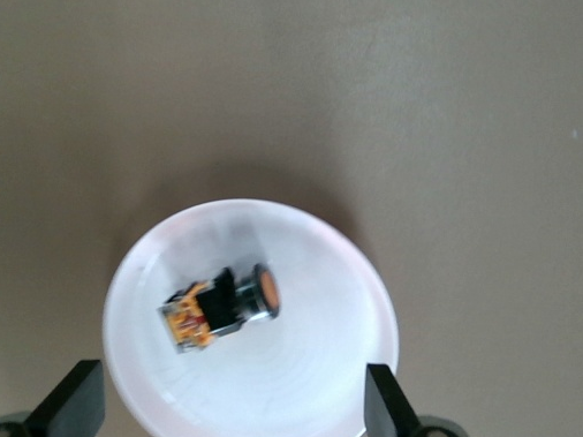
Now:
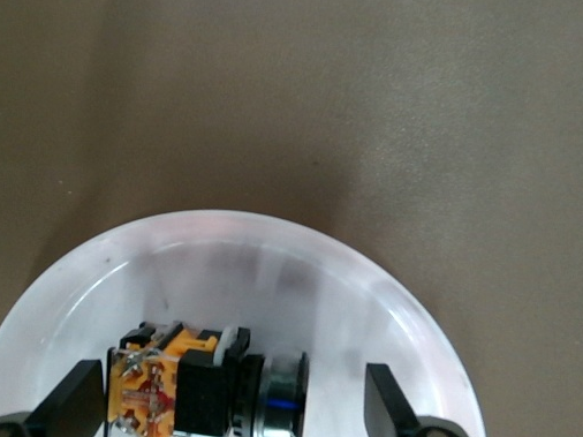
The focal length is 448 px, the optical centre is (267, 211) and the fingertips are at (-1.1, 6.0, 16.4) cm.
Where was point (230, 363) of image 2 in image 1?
[219, 284]
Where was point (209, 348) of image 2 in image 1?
[207, 284]
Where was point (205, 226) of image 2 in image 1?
[178, 225]
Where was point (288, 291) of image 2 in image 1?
[239, 237]
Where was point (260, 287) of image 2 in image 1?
[224, 242]
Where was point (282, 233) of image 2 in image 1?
[218, 209]
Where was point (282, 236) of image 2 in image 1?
[220, 211]
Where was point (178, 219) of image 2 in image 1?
[161, 229]
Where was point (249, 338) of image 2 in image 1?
[228, 270]
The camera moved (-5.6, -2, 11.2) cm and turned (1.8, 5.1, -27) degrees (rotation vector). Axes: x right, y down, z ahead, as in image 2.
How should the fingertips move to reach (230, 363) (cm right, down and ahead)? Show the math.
In image 1: (219, 284)
Lens distortion: small
With the camera's turn undone = (219, 284) rotated by (-1.8, -5.1, 27) degrees = (147, 260)
Shift in y = 260 − 363 = -103 px
Pixels from centre = 260 − 211 = 49 px
Depth = (focal length × move down − pixels from centre × move ahead) / shift = (448 × (-2) − 49 × 11.2) / (-103) = (-896 − 548.8) / (-103) = -1444.8 / (-103) = 14.0 cm
Right of the camera = (x − centre x) × depth / focal length = (230 − 267) × 14.0 / 448 = -1.2 cm
Down from the camera = (y − centre y) × depth / focal length = (363 − 211) × 14.0 / 448 = 4.8 cm
From the fingertips = (right, down, depth) − fingertips = (-1.2, 4.8, 14.0) − (-1.1, 6.0, 16.4) = (-0.1, -1.2, -2.4) cm
Would the fingertips close on that exact spot? maybe
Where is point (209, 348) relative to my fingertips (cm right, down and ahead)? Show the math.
In image 1: (207, 284)
Lens distortion: small
With the camera's turn undone = (207, 284) rotated by (-1.8, -5.1, 27) degrees = (136, 254)
Shift in y = 254 − 348 = -94 px
Pixels from centre = 254 − 211 = 43 px
Depth = (focal length × move down − pixels from centre × move ahead) / shift = (448 × (-2) − 43 × 11.2) / (-94) = (-896 − 481.6) / (-94) = -1377.6 / (-94) = 14.7 cm
Right of the camera = (x − centre x) × depth / focal length = (209 − 267) × 14.7 / 448 = -1.9 cm
Down from the camera = (y − centre y) × depth / focal length = (348 − 211) × 14.7 / 448 = 4.5 cm
From the fingertips = (right, down, depth) − fingertips = (-1.9, 4.5, 14.7) − (-1.1, 6.0, 16.4) = (-0.8, -1.5, -1.7) cm
Would the fingertips close on that exact spot? maybe
